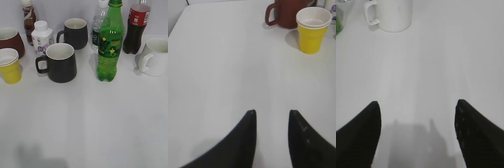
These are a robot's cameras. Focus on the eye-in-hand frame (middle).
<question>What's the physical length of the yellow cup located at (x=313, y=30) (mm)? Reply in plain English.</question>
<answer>I make the yellow cup located at (x=313, y=30) about 101mm.</answer>
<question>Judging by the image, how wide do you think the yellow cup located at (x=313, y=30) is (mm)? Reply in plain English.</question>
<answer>About 59mm, judging by the image.</answer>
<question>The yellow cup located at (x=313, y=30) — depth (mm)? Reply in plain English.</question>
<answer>I'd estimate 363mm.</answer>
